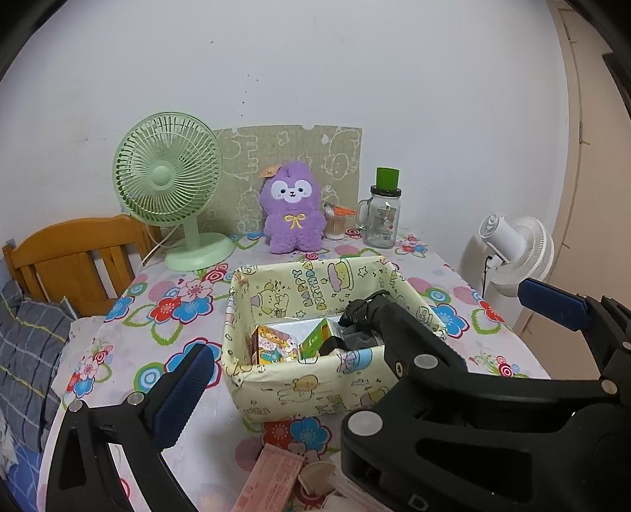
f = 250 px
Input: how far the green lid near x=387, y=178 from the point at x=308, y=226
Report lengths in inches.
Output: Going straight from the green lid near x=387, y=178 to the point at x=308, y=226 covers 8.1 in.
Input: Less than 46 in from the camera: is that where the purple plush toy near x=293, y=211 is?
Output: Yes
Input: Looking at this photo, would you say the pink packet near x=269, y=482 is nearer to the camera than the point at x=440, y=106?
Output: Yes
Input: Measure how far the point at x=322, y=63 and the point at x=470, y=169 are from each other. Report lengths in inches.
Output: The point at x=322, y=63 and the point at x=470, y=169 sit about 21.8 in from each other.
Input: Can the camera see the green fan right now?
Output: Yes
